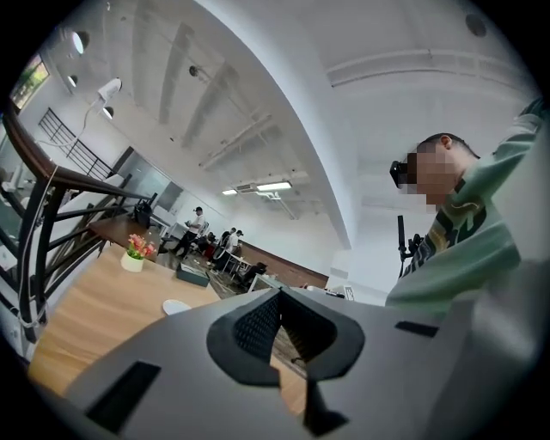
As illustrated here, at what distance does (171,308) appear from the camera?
424 mm

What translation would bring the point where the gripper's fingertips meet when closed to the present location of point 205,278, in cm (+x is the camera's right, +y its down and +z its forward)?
(-56.7, 37.9, 77.8)

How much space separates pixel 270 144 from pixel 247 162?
122.4 cm

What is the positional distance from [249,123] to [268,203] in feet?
9.75

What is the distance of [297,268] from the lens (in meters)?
3.47

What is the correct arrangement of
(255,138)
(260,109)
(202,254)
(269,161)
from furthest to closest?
(202,254)
(269,161)
(255,138)
(260,109)

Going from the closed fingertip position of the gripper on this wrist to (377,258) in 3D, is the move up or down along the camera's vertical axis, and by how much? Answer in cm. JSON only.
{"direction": "down", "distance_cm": 72.0}

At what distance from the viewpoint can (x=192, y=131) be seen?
3424 millimetres

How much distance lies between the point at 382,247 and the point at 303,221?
7.552ft

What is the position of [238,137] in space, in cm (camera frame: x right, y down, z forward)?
(-97.9, -209.4, 282.2)

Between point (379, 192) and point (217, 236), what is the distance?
657.4 cm

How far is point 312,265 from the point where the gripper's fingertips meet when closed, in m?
3.41

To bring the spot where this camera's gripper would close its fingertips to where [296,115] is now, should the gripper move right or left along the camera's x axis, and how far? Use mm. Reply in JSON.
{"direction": "right", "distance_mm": 126}

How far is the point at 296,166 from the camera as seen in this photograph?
2990 mm

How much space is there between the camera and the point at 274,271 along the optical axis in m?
3.84

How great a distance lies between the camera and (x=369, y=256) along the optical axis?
2.46m

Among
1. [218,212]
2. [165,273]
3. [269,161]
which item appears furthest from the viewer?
[218,212]

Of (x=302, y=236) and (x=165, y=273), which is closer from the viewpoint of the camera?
(x=165, y=273)

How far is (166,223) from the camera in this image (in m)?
2.68

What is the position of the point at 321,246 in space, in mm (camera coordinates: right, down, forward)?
(1158, 636, 3317)

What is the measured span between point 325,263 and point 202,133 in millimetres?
5313

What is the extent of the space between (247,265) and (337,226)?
3.44 meters

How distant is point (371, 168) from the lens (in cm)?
197.8

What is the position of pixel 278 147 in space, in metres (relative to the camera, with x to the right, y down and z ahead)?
(-0.001, -1.721, 2.743)

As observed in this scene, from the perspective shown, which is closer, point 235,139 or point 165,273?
point 165,273

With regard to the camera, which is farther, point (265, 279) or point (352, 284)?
point (265, 279)

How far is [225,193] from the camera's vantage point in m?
5.18
